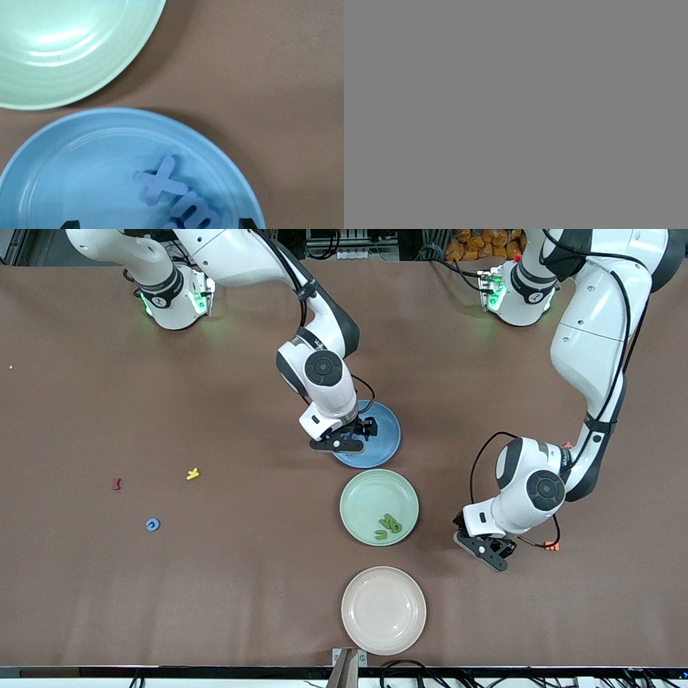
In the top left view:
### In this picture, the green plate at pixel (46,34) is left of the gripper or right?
left

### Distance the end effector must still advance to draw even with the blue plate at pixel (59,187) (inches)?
1.7 in

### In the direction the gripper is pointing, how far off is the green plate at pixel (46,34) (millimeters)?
45 mm

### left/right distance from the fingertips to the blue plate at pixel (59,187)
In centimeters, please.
left by 8.0 cm

